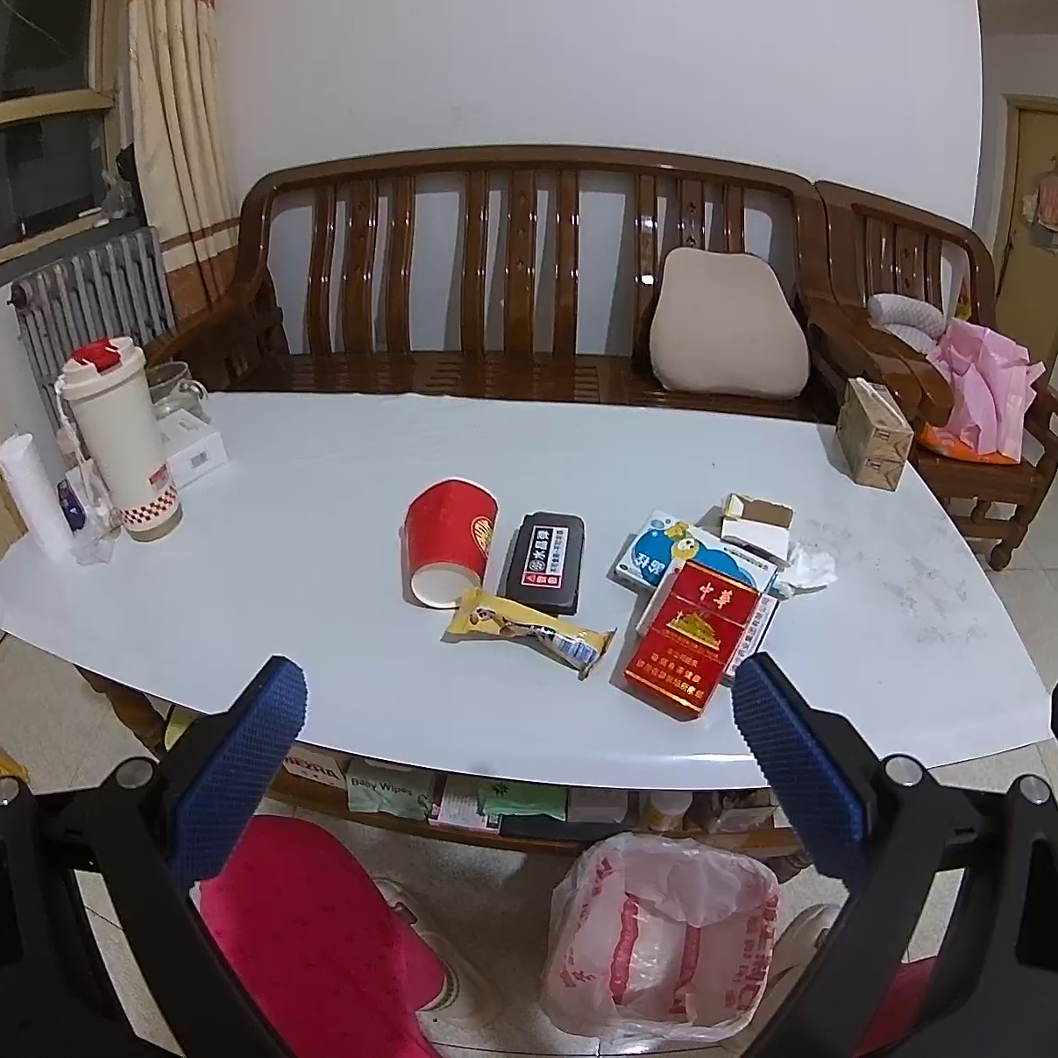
A person stands in front of the camera, facing it. Which of their hands, left or right, is farther from the small white box @ 194,446?
Answer: left
Want the small white box @ 194,446 farther from the image centre? Push it from which side, left or right?
Answer: right
If the red lid were pushed straight toward the red paper cup, which way would it move from the camera's view, left or right?
Answer: right
Suppose the robot wants the red lid to leave its view as fast as possible. Should it rotate the camera left or right?
Answer: right
